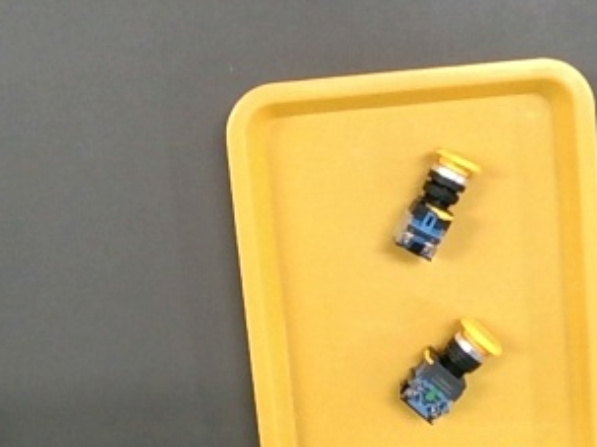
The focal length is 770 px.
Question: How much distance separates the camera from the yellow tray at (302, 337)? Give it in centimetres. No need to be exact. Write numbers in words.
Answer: sixty centimetres

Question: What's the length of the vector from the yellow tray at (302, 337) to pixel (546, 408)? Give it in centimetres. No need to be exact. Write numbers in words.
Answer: twenty centimetres

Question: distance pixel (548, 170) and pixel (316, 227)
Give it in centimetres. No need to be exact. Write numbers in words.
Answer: eighteen centimetres

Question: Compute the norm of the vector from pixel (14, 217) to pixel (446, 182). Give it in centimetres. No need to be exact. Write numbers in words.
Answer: thirty-three centimetres

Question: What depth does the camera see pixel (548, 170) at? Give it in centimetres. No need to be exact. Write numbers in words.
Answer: fifty-seven centimetres

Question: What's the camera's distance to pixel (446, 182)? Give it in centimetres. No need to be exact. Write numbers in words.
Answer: fifty-four centimetres

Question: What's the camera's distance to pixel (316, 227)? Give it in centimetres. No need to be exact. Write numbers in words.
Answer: fifty-nine centimetres

